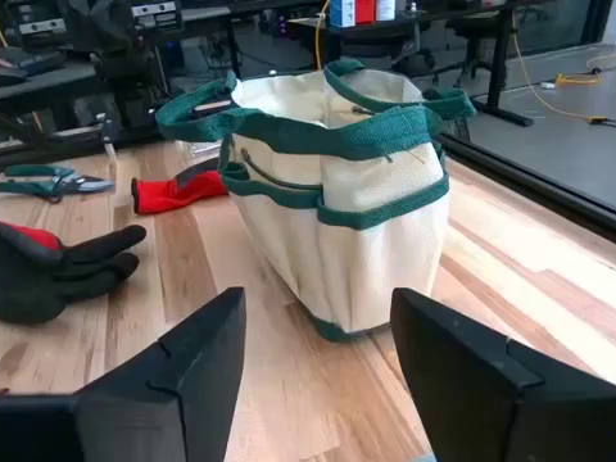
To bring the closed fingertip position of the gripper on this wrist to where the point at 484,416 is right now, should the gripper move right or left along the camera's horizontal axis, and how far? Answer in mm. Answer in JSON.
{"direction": "right", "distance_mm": 24}

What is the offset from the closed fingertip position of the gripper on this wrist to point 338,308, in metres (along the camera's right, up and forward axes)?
(0.014, -0.029, 0.150)

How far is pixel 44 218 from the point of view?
47.5 cm

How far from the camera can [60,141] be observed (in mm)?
658

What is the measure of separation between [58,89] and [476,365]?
1.13 meters

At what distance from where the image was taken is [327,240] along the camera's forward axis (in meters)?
0.23

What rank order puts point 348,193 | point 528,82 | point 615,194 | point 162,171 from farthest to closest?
point 528,82
point 615,194
point 162,171
point 348,193

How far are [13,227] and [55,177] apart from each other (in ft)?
0.67

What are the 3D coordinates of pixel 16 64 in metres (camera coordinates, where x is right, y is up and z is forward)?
(-0.727, 0.414, 0.985)

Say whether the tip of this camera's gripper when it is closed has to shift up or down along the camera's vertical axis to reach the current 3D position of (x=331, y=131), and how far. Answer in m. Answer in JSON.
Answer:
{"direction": "up", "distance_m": 0.067}

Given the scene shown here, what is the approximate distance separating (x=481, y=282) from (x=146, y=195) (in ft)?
1.17

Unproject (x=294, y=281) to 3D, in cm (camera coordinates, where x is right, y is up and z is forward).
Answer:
(-1.0, -3.5, 28.8)

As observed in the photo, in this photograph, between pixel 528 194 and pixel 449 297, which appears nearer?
pixel 449 297

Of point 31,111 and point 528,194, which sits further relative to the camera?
point 31,111

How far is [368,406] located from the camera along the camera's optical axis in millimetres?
238

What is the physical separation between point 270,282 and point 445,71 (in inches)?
153.60

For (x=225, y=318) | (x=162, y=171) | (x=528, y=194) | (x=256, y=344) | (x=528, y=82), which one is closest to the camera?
(x=225, y=318)

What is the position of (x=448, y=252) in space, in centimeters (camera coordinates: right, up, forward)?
(11.8, -1.8, 35.7)

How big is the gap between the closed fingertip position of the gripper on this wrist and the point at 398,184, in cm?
12.7

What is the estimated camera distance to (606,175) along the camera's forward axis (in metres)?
2.44

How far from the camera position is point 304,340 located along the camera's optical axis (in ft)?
0.93

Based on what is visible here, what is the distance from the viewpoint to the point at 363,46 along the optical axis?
275.5 centimetres

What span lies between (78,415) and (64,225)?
495 mm

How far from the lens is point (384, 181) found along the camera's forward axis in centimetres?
21.7

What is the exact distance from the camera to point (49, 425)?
34 millimetres

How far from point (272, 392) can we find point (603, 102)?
4034 millimetres

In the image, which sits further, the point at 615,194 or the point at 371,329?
the point at 615,194
